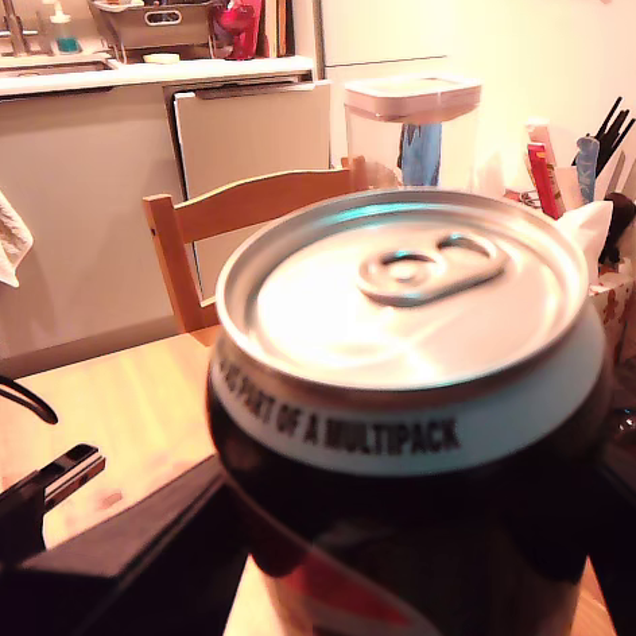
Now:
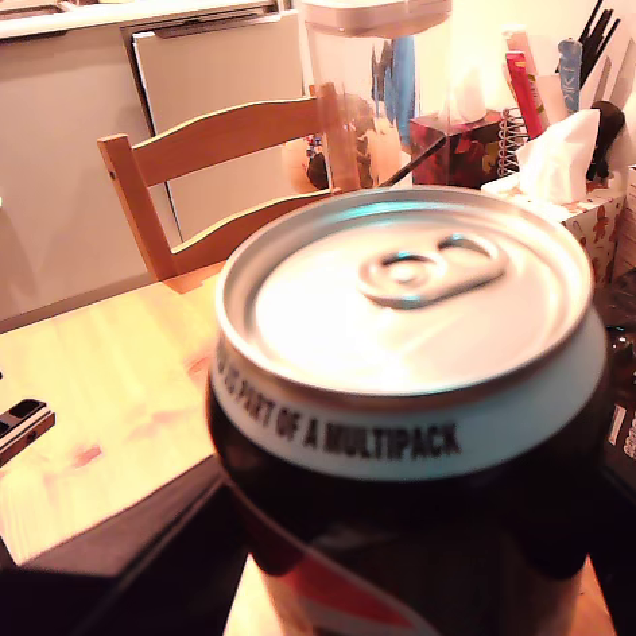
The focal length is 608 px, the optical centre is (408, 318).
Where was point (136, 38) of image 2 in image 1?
[177, 97]
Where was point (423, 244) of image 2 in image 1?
moved
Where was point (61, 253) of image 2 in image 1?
[84, 294]
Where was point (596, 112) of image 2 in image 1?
[609, 203]
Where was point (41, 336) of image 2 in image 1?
[71, 379]
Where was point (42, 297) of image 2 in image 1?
[61, 335]
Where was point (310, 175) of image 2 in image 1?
hidden
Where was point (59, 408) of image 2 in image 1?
hidden
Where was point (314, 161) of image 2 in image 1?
hidden
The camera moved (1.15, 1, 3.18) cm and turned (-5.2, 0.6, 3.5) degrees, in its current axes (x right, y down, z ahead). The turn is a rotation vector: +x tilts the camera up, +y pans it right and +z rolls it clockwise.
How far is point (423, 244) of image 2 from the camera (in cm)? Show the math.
In image 1: it moved, so can't triangulate
Depth by eye ≈ 9.5 cm
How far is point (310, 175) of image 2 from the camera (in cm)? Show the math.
In image 1: hidden, so can't triangulate
Depth by eye ≈ 107.6 cm
